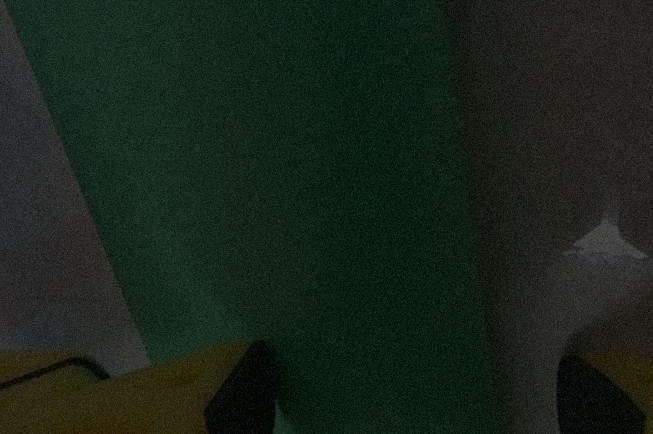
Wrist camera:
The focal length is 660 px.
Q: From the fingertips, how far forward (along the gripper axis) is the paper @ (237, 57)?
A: 10 mm
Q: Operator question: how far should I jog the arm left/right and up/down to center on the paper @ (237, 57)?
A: 24 mm to the left; 44 mm up
